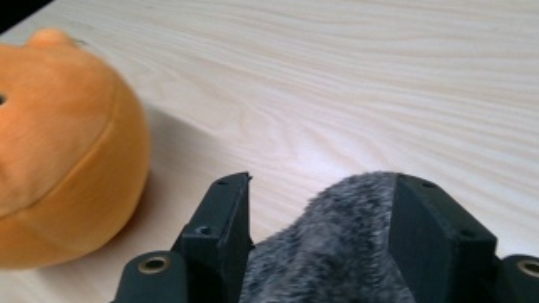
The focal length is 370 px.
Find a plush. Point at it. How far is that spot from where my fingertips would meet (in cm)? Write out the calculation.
Where the fingertips would meet: pixel (314, 195), depth ≈ 11.2 cm
Plush: pixel (19, 165), depth ≈ 15.6 cm
Forward = object depth - fingertip depth = 15.6 - 11.2 = 4.4 cm
Right of the fingertips ≈ -12.3 cm
Down from the fingertips ≈ -1.0 cm
Total distance = sqrt(forward^2 + right^2 + down^2) = sqrt(4.4^2 + (-12.3)^2 + (-1.0)^2) = 13.1 cm
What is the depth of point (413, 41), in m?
0.264
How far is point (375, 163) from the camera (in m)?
0.206
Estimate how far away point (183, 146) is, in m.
0.260
